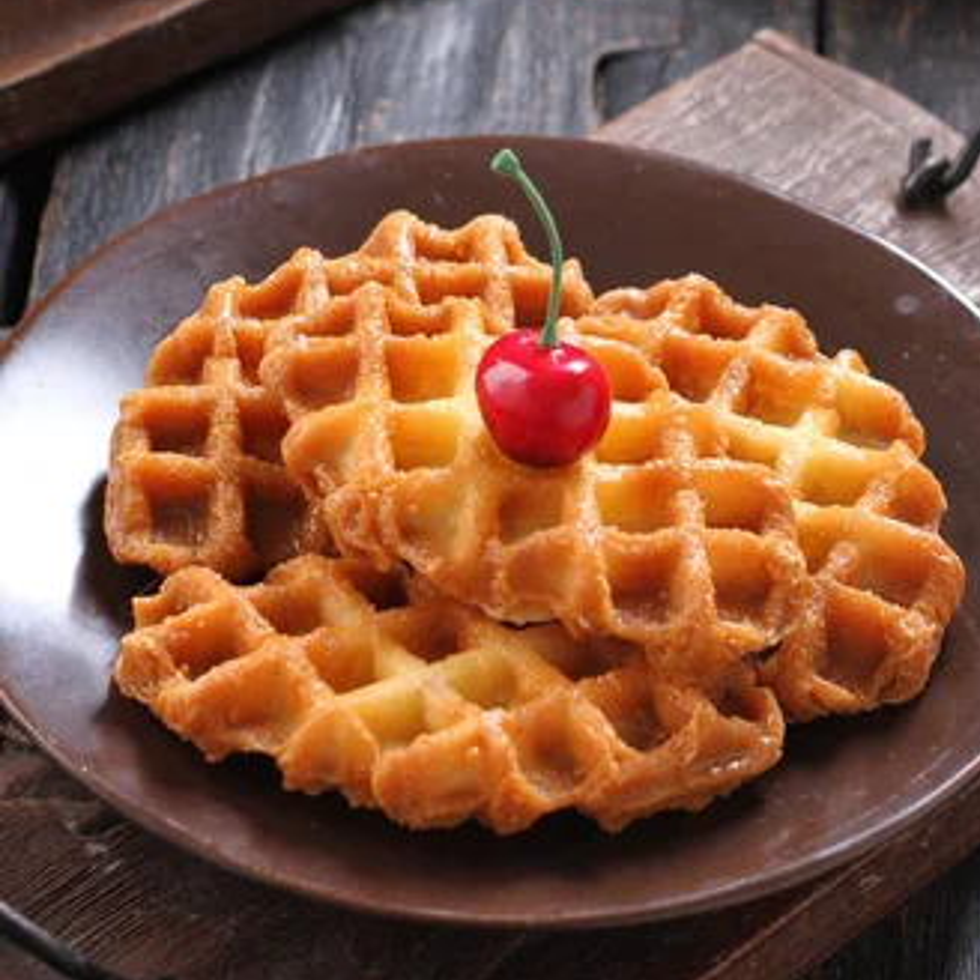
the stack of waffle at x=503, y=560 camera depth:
70 cm
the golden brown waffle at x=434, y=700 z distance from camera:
70 cm
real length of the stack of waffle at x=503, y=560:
15 cm
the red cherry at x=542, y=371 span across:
2 cm
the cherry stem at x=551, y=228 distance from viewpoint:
71 cm
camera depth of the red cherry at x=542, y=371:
70 cm
